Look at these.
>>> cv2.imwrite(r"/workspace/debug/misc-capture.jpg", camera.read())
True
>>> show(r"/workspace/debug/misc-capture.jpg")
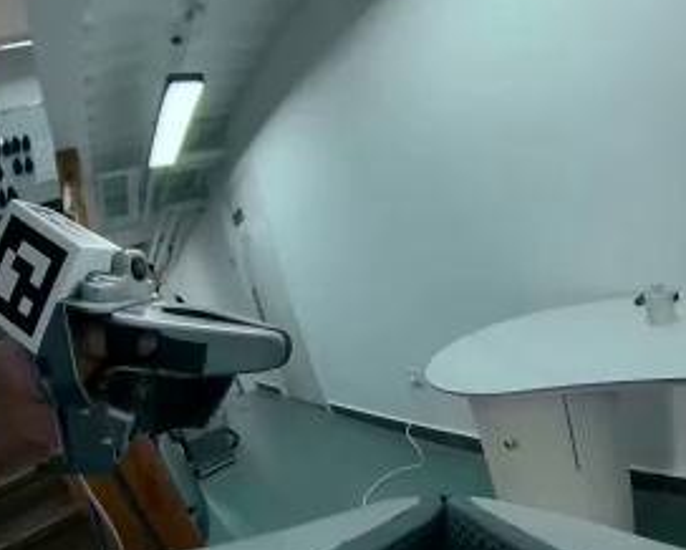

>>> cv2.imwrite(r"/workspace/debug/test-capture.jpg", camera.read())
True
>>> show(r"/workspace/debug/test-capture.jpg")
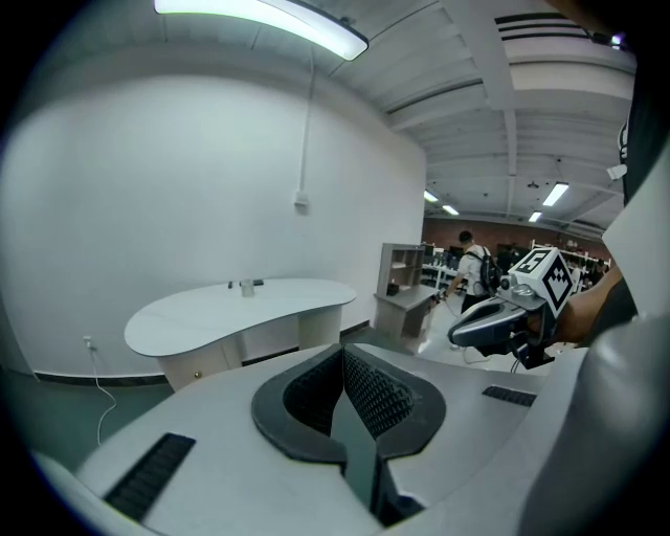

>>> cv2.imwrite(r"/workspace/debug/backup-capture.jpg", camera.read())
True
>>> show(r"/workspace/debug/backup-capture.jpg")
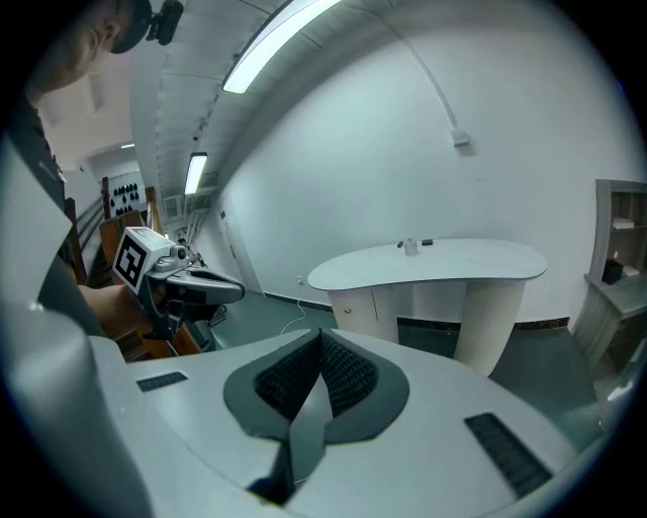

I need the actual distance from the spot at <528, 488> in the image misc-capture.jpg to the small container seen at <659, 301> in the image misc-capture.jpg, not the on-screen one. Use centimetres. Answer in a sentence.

They're about 54.6cm apart.

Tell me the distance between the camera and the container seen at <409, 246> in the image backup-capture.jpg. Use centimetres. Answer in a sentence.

The depth is 74.5cm.

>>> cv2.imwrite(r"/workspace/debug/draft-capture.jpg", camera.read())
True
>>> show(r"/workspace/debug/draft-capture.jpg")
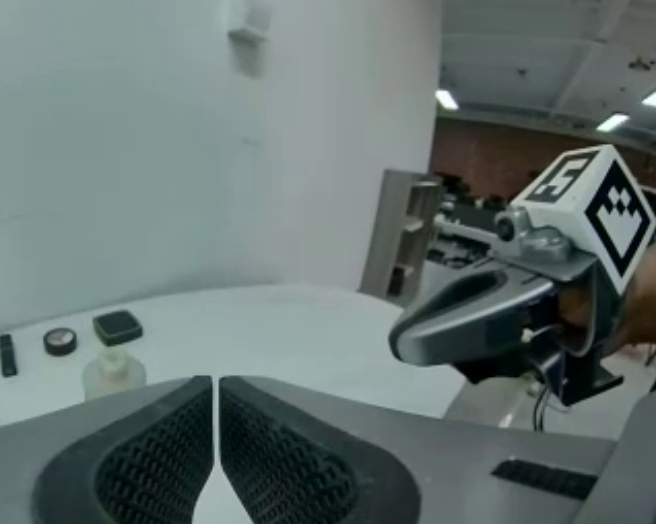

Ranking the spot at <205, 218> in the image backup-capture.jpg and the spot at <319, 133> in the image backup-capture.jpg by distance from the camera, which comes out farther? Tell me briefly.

The spot at <205, 218> in the image backup-capture.jpg, I'd say.

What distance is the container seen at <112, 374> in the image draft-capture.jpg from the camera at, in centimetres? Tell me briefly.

24.4cm from the camera.

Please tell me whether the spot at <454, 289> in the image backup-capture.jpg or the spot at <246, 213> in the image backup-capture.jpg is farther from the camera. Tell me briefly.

Looks like the spot at <246, 213> in the image backup-capture.jpg.

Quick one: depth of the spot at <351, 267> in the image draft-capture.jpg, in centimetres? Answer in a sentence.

Its depth is about 148.8cm.

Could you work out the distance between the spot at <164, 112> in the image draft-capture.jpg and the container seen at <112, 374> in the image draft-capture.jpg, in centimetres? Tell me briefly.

Somewhere around 44.2cm.

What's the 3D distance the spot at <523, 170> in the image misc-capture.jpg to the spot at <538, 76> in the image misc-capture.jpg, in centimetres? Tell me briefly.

Estimated: 30.8cm.

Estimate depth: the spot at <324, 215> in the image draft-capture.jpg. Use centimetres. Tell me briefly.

Roughly 110.5cm.

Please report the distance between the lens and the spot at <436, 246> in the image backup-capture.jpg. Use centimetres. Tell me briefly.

Around 76.8cm.

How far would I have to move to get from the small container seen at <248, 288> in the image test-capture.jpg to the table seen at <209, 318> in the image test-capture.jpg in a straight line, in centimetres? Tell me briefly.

approx 26.5cm

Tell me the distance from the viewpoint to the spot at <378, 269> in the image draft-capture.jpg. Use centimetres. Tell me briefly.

Around 162.9cm.

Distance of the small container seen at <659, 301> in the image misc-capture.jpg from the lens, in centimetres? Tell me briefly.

Roughly 64.9cm from the viewpoint.

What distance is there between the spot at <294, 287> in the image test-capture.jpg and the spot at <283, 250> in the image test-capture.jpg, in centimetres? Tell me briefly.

About 30.7cm, straight-line.

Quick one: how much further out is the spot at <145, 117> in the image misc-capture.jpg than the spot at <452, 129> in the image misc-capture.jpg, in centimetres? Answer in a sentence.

The spot at <145, 117> in the image misc-capture.jpg is farther by 133.5cm.

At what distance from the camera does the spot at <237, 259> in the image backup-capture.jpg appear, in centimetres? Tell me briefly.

Around 319.4cm.

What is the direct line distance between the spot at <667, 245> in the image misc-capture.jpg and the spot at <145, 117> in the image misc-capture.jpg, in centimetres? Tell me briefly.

318.9cm or so.

